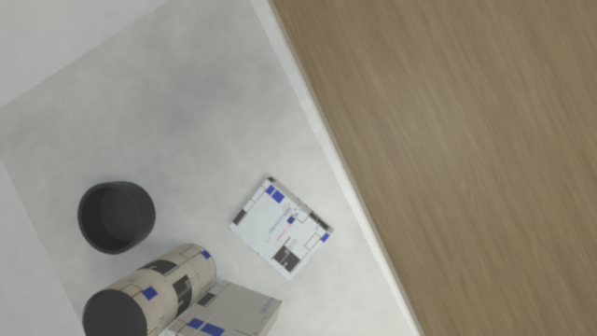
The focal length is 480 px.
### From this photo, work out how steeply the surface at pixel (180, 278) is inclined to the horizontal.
90°

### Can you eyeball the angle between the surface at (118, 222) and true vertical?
90°

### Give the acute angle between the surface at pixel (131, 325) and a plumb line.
90°

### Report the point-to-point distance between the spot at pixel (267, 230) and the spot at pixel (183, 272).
8.0 centimetres

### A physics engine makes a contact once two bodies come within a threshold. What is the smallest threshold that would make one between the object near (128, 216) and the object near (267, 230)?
8.1 centimetres

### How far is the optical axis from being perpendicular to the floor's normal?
75°

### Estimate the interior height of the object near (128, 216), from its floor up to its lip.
2.7 centimetres

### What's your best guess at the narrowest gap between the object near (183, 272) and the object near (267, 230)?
4.0 centimetres

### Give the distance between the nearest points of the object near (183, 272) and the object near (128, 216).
2.6 centimetres

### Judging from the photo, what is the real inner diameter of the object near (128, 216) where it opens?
6.1 centimetres

